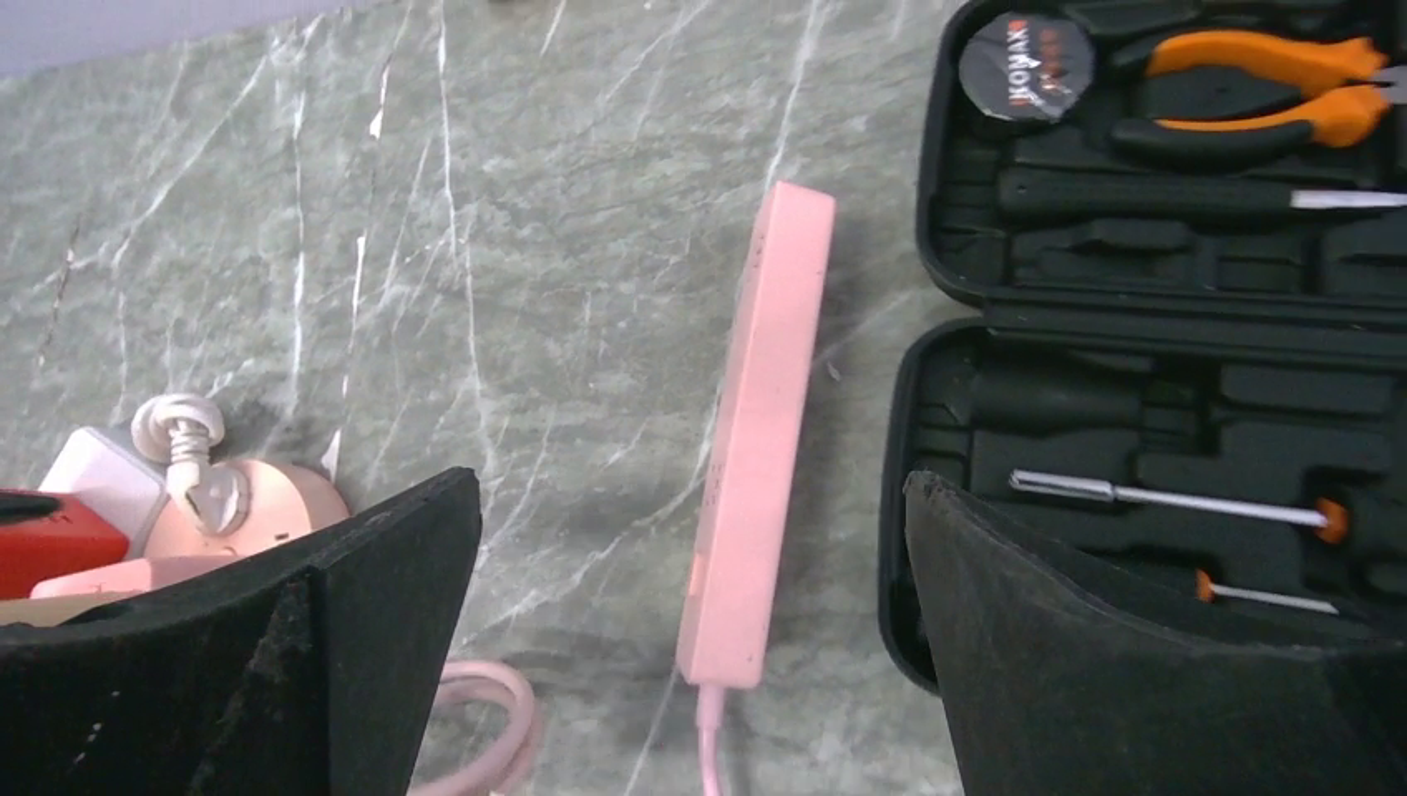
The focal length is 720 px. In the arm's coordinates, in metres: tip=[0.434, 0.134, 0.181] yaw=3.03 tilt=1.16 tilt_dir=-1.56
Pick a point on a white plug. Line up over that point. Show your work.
White plug: pixel (178, 423)
Spot straight below the gripper: (810, 542)
Error right in the picture ≈ -0.299 m
Error up in the picture ≈ 0.057 m
Picture right, in the arm's axes = (cos(yaw), sin(yaw)) = (cos(3.03), sin(3.03)) = (-0.994, 0.111)
Picture up, in the arm's axes = (-sin(yaw), cos(yaw)) = (-0.111, -0.994)
Move = error right × picture right + error up × picture up = -0.299 × (-0.994, 0.111) + 0.057 × (-0.111, -0.994) = (0.291, -0.090) m
New position = tip + move = (0.434, 0.134) + (0.291, -0.090) = (0.725, 0.044) m
Distance to move = √(0.291² + (-0.090)²) = 0.305 m
Lined up already (within 0.02 m)? 0.305 ≥ 0.02, so no
